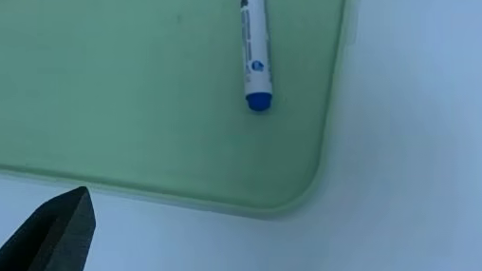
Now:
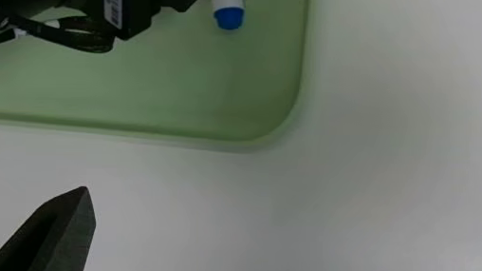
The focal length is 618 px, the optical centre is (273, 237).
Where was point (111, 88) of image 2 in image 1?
[147, 155]
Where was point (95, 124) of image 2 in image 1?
[130, 185]
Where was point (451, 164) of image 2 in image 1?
[449, 240]
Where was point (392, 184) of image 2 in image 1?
[396, 255]
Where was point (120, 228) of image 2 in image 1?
out of view
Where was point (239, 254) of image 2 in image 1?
out of view
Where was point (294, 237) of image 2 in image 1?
out of view
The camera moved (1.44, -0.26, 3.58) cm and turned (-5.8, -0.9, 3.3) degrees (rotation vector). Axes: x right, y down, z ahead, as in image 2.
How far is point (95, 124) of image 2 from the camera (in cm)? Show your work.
Same point in image 1: (130, 185)
Lens distortion: small
With the camera's turn undone = (130, 185) rotated by (5.8, 0.9, -3.3) degrees = (134, 130)
Parallax in x = 134 - 95 = 39 px
Pixels from centre = 134 - 273 = -139 px
Depth = (focal length * move right - pixels from centre * move ahead) / parallax = (618 * 1.44 - (-139) * 3.58) / 39 = (889.92 - (-497.62)) / 39 = 1387.54 / 39 = 35.6 cm
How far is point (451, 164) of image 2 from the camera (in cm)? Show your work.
Same point in image 1: (449, 240)
Lens distortion: small
With the camera's turn undone = (449, 240) rotated by (5.8, 0.9, -3.3) degrees = (459, 167)
Parallax in x = 459 - 451 = 8 px, too small to triangulate
Depth by eye: about 30.6 cm
